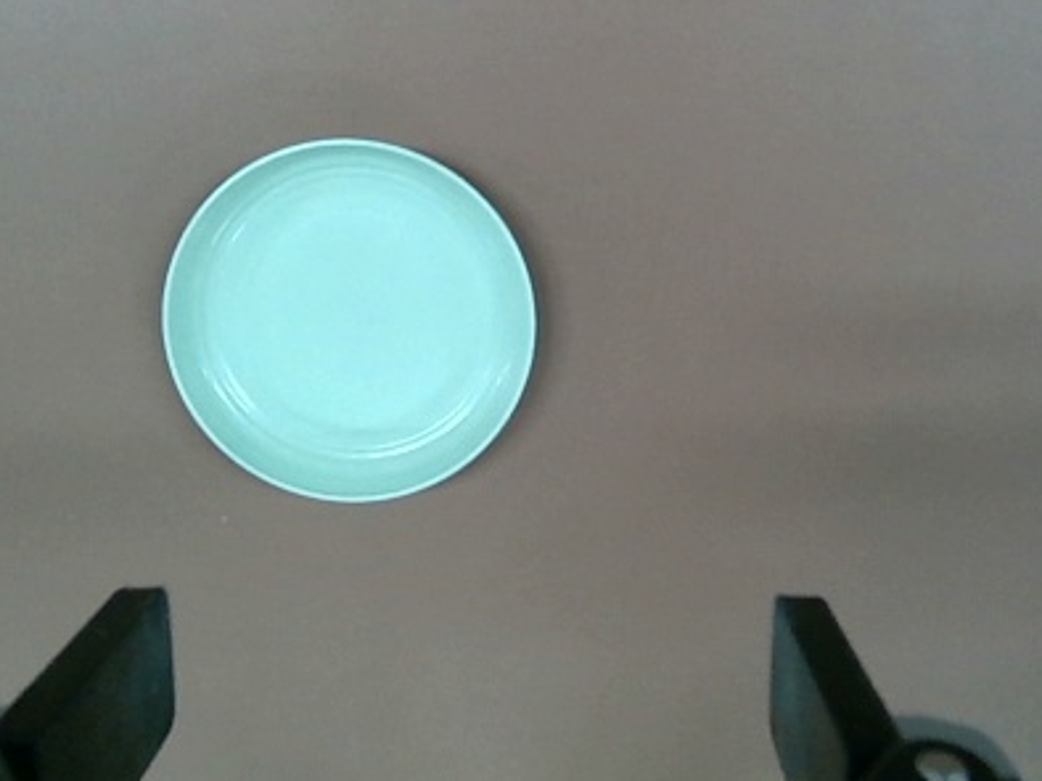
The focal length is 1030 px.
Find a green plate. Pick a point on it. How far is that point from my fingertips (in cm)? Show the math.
Where the fingertips would meet: at (481, 618), depth ≈ 16.4 cm
Green plate: at (350, 321), depth ≈ 56.6 cm
Ahead = object depth − fingertip depth = 56.6 − 16.4 = 40.2 cm
Right of the fingertips ≈ -9.9 cm
Down from the fingertips ≈ -1.8 cm
Straight-line distance = √(ahead² + right² + down²) = √(40.2² + (-9.9)² + (-1.8)²) = 41.4 cm
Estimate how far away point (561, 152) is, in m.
0.56
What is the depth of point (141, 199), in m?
0.56
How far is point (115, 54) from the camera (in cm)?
54.7
